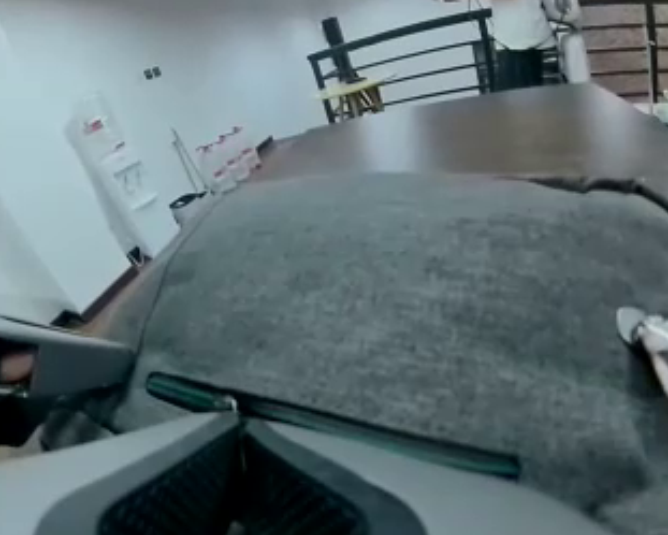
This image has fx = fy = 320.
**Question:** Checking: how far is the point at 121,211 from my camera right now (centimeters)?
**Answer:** Roughly 191.6 centimeters.

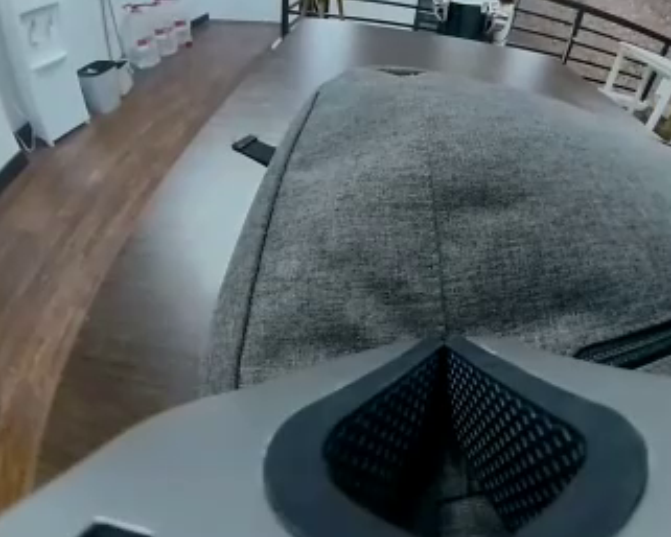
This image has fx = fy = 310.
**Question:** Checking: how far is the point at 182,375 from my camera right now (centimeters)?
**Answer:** Roughly 19.2 centimeters.

